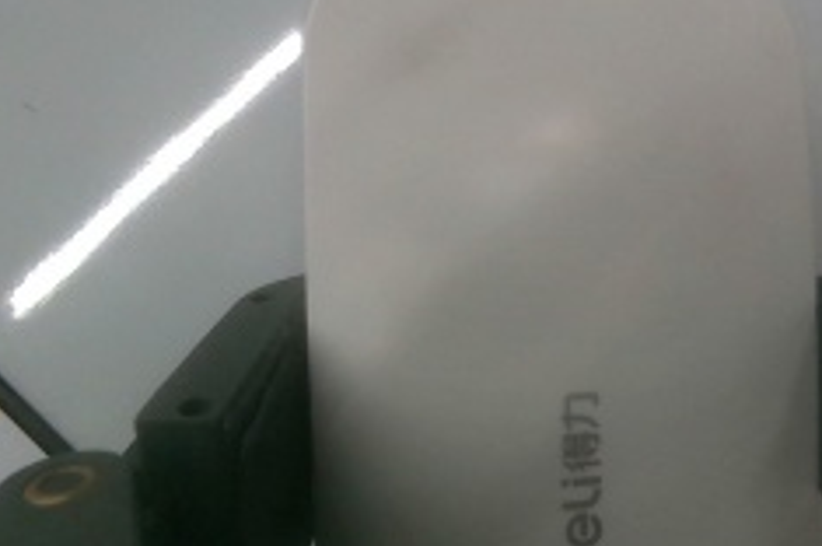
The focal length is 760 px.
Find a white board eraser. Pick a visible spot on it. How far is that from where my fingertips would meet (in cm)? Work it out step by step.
Where the fingertips would meet: at (551, 330), depth ≈ 11.4 cm
White board eraser: at (561, 271), depth ≈ 9.0 cm
Forward = object depth − fingertip depth = 9.0 − 11.4 = -2.4 cm
Right of the fingertips ≈ -0.1 cm
Down from the fingertips ≈ -0.9 cm
Total distance = √(forward² + right² + down²) = √((-2.4)² + (-0.1)² + (-0.9)²) = 2.6 cm
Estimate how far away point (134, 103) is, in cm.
11.1
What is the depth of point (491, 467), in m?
0.089
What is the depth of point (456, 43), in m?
0.093
